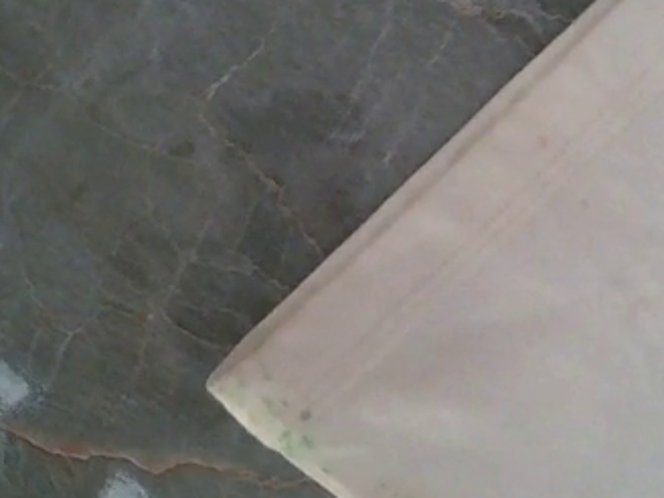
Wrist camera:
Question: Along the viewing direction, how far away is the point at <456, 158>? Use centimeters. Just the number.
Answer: 17.2

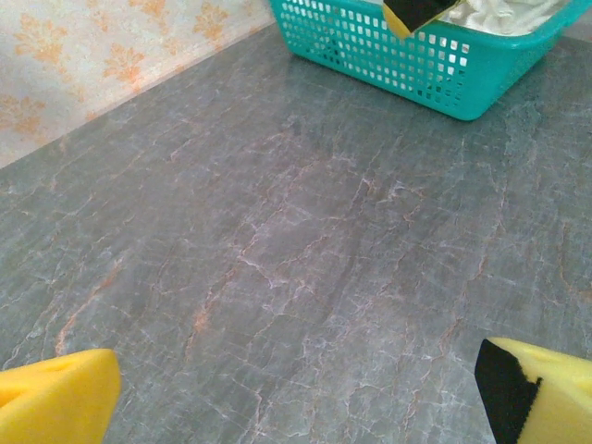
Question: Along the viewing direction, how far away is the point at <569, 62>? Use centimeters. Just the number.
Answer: 42.7

